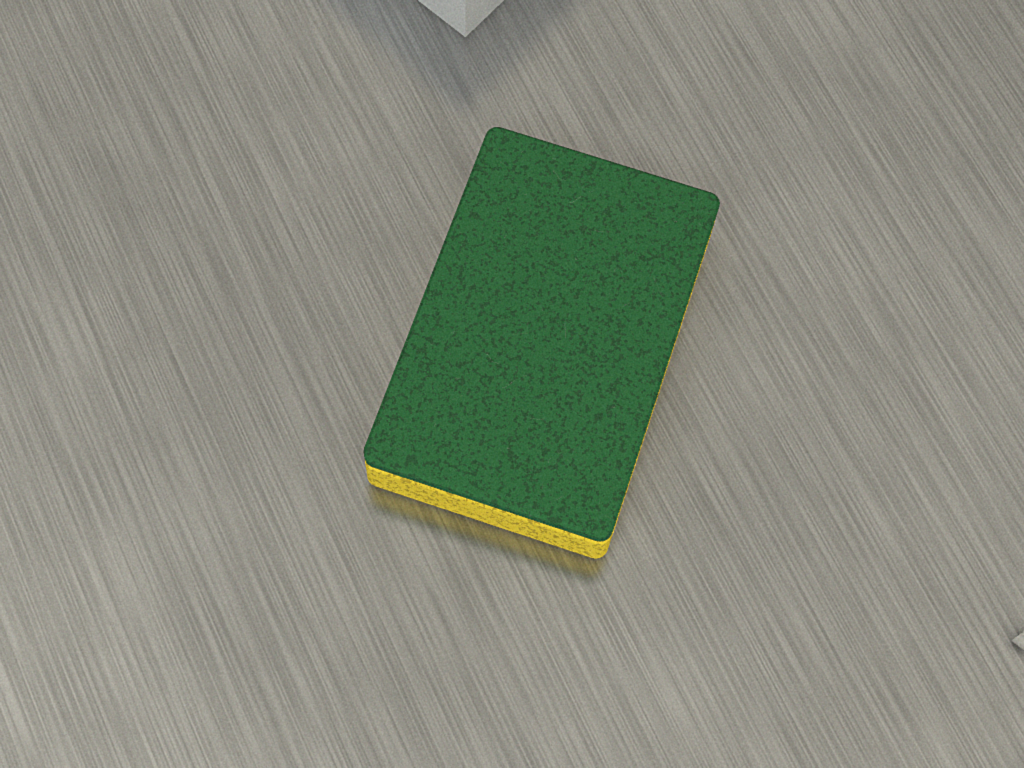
Quick one: is the sponge near (542, 342) under 34 mm wide? Yes or no?
no
How long is the sponge near (542, 342) in reality, in millimeters?
about 117 mm
Work out how far the sponge near (542, 342) is from the camera's viewpoint. Report lengths in millimeters.
about 527 mm
